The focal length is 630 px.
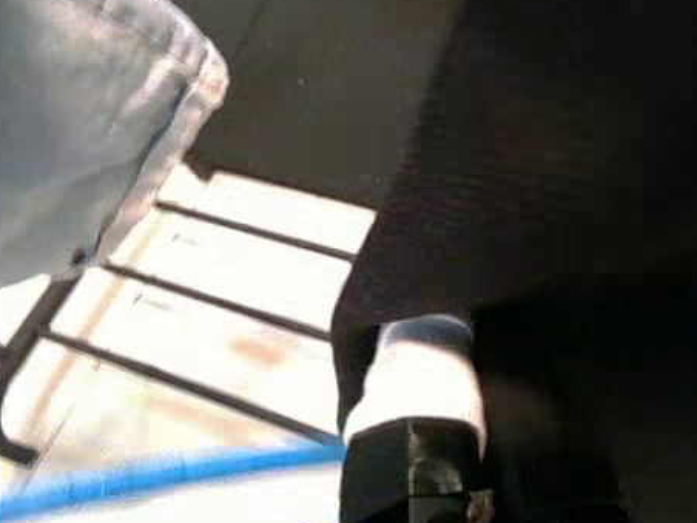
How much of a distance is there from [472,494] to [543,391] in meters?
0.015

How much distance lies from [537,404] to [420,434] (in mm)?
15

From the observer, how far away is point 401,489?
63mm

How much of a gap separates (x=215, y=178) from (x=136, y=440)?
377 mm

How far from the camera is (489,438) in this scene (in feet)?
0.224

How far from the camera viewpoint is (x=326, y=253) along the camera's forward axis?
83.0 centimetres

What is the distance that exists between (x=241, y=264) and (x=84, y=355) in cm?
23.0

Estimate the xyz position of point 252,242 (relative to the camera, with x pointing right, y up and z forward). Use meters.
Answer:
(-0.131, 0.026, 0.867)

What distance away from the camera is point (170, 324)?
0.837 meters

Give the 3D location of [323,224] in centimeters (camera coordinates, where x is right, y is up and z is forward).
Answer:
(-3.3, 5.1, 85.5)

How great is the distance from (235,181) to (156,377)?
11.72 inches

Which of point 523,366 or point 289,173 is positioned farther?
point 289,173

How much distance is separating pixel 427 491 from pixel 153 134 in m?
0.339

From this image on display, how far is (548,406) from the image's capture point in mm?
70

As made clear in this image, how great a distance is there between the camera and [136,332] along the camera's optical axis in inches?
33.21

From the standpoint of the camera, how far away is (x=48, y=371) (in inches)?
32.86

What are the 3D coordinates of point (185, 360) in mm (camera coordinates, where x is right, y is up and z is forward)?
(-204, -124, 809)

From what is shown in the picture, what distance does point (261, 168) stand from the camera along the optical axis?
908 mm

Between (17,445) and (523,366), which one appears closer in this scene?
(523,366)

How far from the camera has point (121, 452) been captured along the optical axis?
30.33 inches
